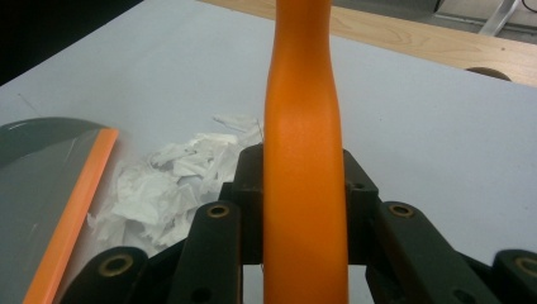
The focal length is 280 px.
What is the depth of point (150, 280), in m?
0.060
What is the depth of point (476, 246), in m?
0.177
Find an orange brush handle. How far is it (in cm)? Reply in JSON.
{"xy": [304, 224], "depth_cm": 7.1}
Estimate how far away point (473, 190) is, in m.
0.199
